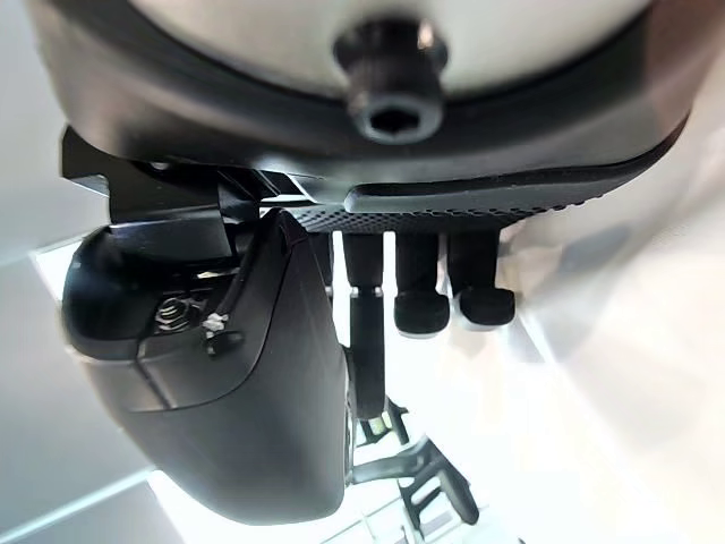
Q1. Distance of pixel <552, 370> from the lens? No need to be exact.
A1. 0.15 meters.

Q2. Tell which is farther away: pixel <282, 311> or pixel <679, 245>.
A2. Pixel <679, 245>.

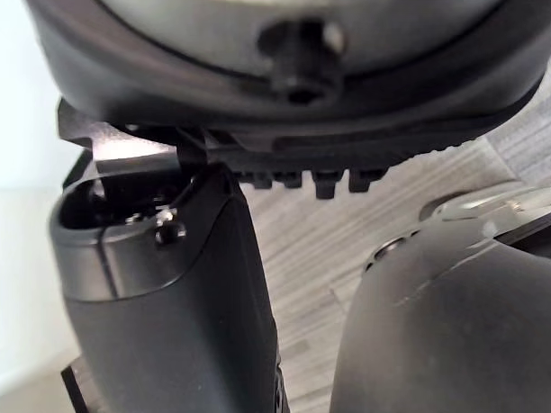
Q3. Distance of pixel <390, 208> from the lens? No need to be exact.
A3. 0.59 meters.

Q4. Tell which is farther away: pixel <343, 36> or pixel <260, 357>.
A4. Pixel <260, 357>.

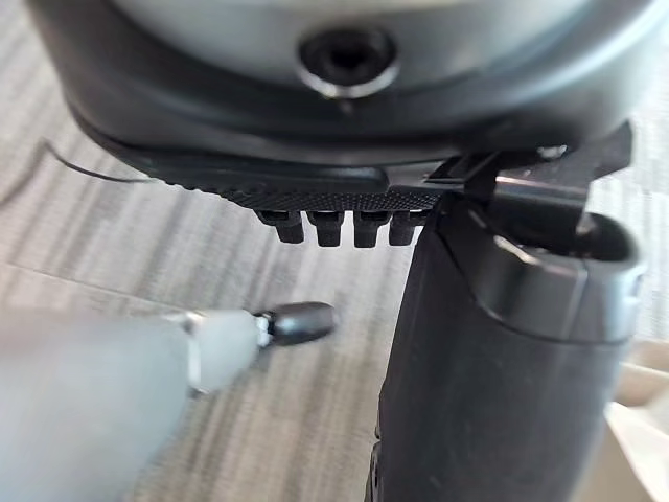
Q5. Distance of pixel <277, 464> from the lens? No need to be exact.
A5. 0.55 meters.

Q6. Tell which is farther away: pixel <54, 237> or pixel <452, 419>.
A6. Pixel <54, 237>.

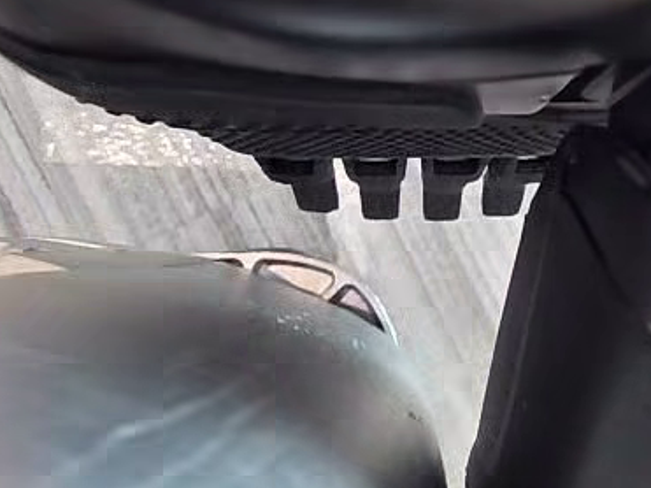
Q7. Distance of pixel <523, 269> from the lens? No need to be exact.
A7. 0.06 meters.

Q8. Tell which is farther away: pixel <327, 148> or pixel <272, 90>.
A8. Pixel <327, 148>.

